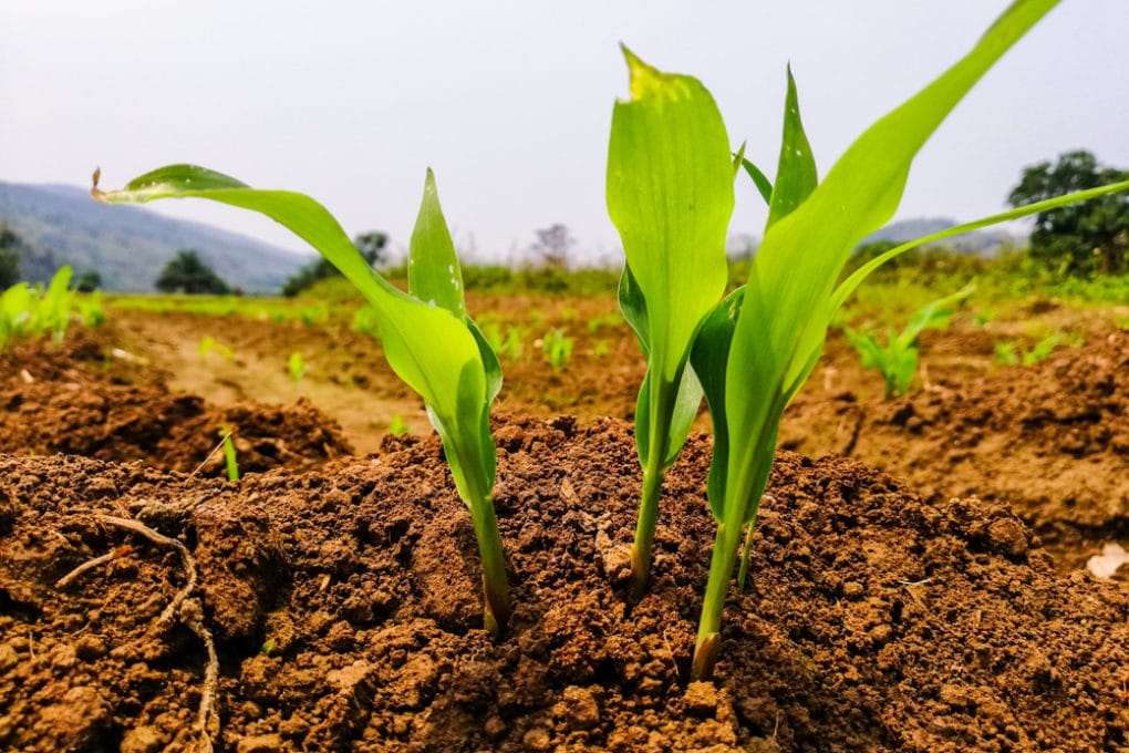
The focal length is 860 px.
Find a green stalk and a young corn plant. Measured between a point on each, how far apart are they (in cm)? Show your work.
Green stalk: at (652, 487), depth: about 31.0 cm
Young corn plant: at (666, 259), depth: about 26.6 cm
Difference in the image plane: about 7.6 cm
Depth difference = 31.0 - 26.6 = 4.4 cm
Total distance = sqrt(difference in the image plane^2 + depth difference^2) = sqrt(7.6^2 + 4.4^2) = 8.8 cm
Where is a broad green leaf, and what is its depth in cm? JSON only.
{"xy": [400, 313], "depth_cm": 26.4}
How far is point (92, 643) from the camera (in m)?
0.294
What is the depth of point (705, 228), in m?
0.257
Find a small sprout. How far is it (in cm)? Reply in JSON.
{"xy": [903, 343], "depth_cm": 84.4}
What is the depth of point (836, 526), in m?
0.401
